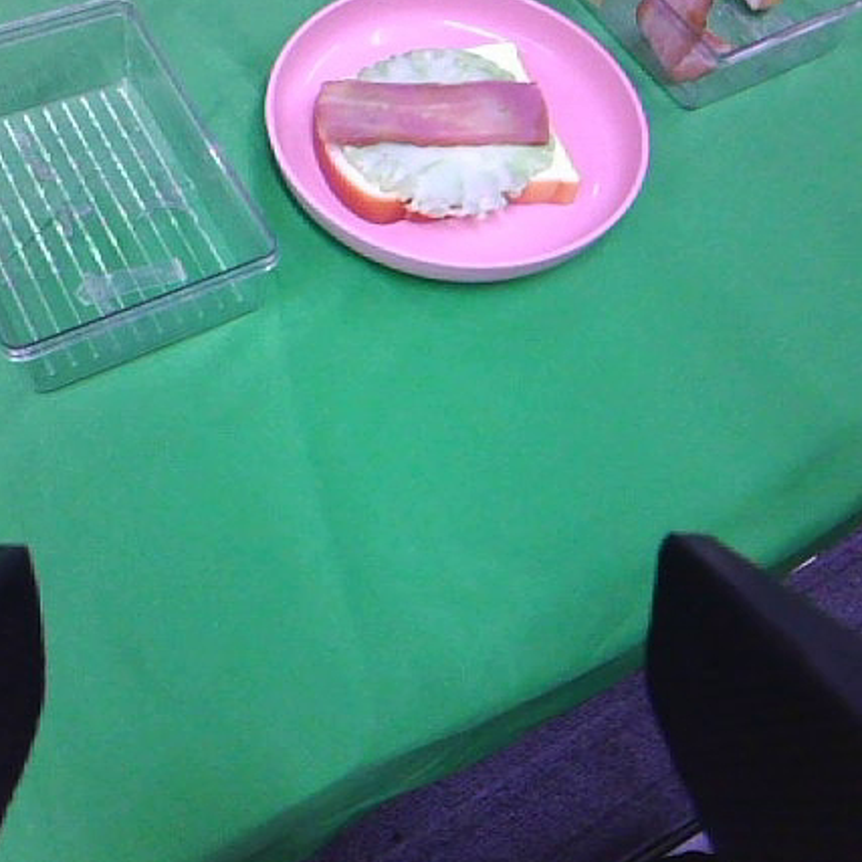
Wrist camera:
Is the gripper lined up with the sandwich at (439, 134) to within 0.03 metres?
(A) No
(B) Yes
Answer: A
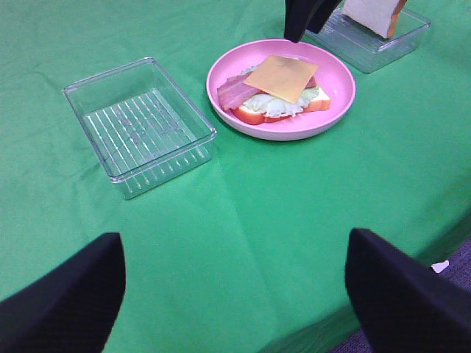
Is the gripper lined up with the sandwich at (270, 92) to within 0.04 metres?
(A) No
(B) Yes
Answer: A
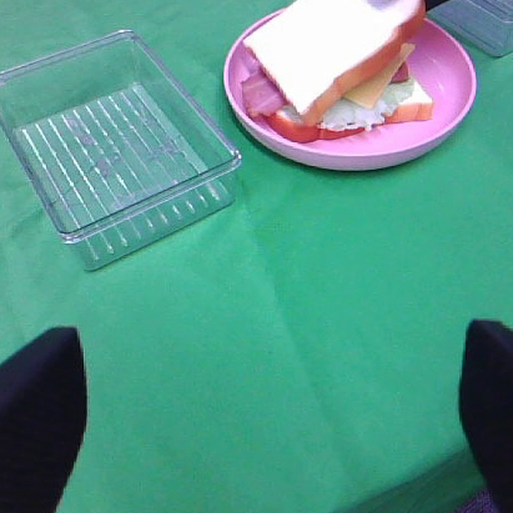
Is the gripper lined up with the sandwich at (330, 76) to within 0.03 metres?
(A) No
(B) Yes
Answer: A
